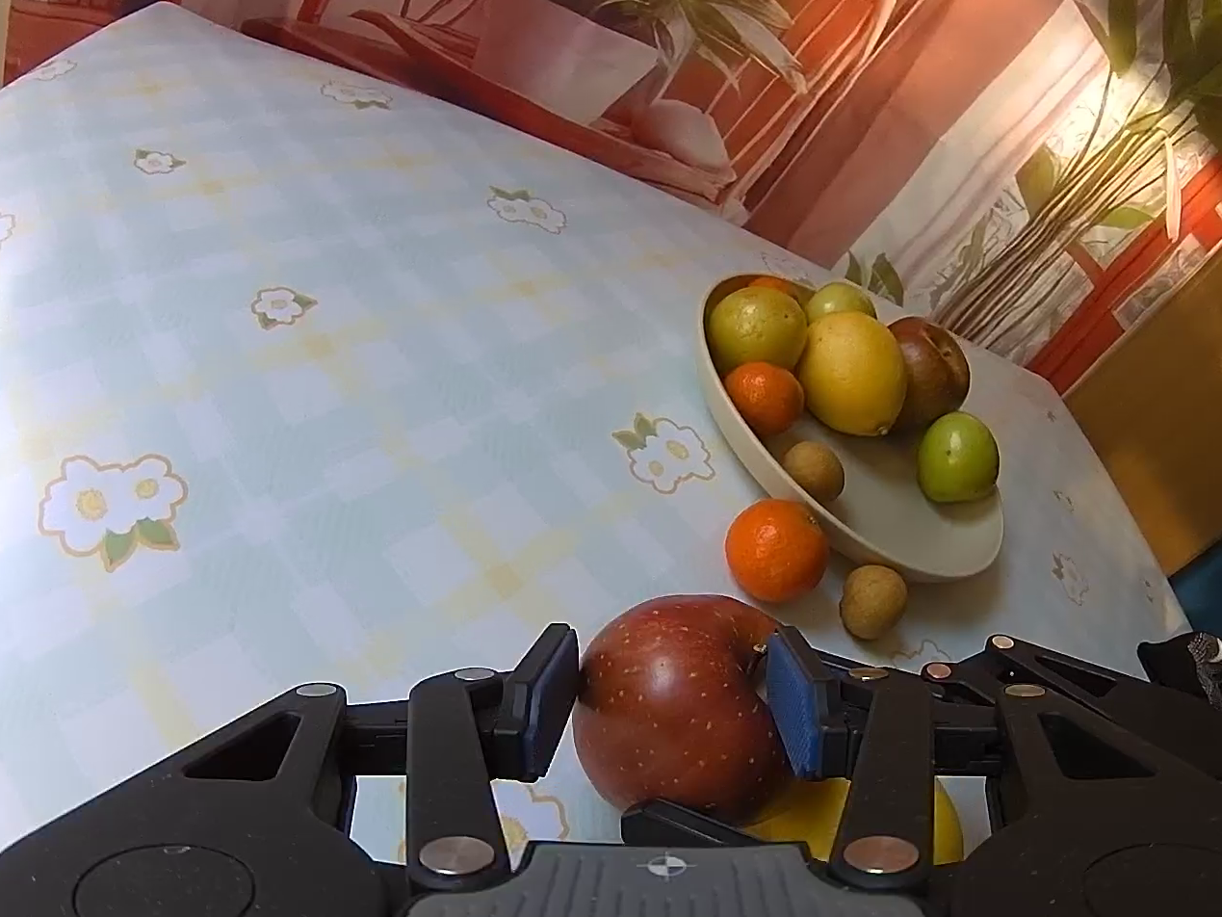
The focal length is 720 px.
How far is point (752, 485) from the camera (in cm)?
30.7
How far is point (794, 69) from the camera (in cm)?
50.3
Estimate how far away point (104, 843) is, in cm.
4.9
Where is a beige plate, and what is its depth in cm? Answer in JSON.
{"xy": [883, 518], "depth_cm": 33.9}
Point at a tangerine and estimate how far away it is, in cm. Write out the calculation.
Location: (776, 544)
Endpoints: (749, 506), (803, 595)
Apparent span = sqrt((803 - 749)^2 + (595 - 506)^2) = 104 px
Actual span: about 3.7 cm
Distance from the camera = focal length * actual span / apparent span = 720 * 3.7 / 104 = 25.6 cm
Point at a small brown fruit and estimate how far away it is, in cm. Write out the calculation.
Location: (872, 605)
Endpoints: (865, 639), (881, 566)
Apparent span = sqrt((881 - 865)^2 + (639 - 566)^2) = 75 px
Actual span: about 2.9 cm
Distance from the camera = focal length * actual span / apparent span = 720 * 2.9 / 75 = 27.8 cm
